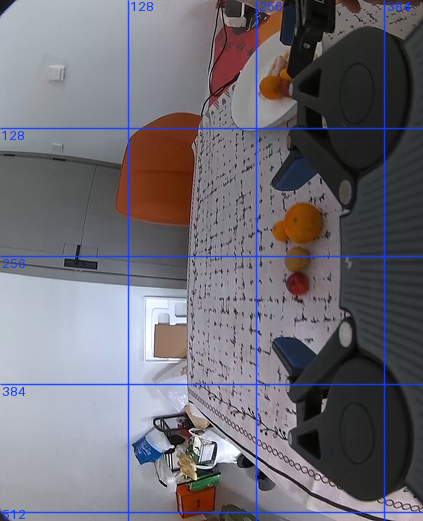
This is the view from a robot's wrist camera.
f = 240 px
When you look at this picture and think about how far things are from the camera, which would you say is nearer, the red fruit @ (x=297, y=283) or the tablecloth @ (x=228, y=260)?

The red fruit is closer.

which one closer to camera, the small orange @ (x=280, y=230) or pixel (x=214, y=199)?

Looks like the small orange @ (x=280, y=230).

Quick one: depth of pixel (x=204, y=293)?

Estimated at 0.432m.

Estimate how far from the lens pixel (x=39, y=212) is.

It's roughly 1.250m from the lens.

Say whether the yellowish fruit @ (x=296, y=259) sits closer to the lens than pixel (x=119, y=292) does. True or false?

True.

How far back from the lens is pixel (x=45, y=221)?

Looks like 1.267m.

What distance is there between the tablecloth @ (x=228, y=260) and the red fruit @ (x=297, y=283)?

I get 0.153m.

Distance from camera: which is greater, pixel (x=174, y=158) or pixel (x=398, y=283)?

Pixel (x=174, y=158), I'd say.

